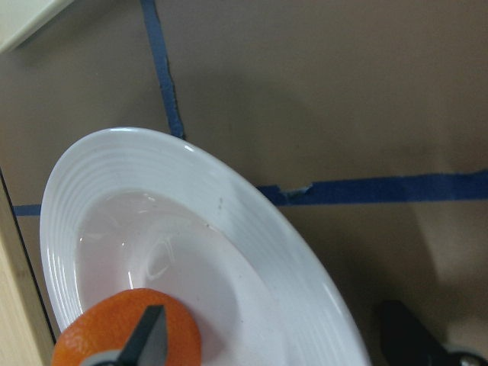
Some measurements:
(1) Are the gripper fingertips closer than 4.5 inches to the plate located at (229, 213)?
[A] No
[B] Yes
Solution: B
